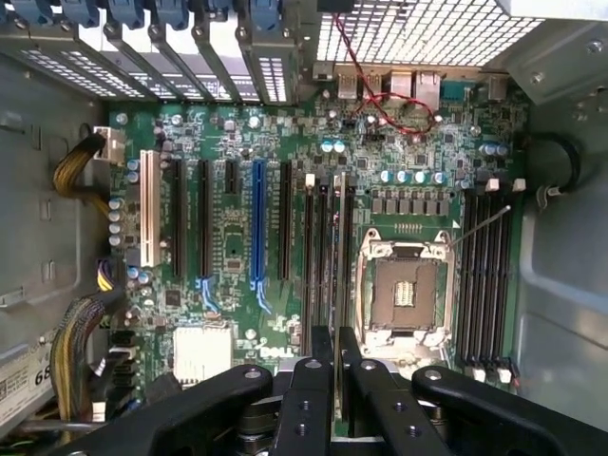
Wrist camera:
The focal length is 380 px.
Camera distance of the motherboard located at [228, 256]? Use millimetres. Digits only.
=> 293
Camera distance of the processor socket located at [405, 290]? Use millimetres. Digits only.
=> 295
Camera distance of the spot at [256, 308]? Use millimetres. Digits only.
=> 297
Camera distance of the spot at [166, 416]? Use millimetres. Digits only.
=> 82
Camera distance of the spot at [274, 112]? Use millimetres. Digits only.
=> 285
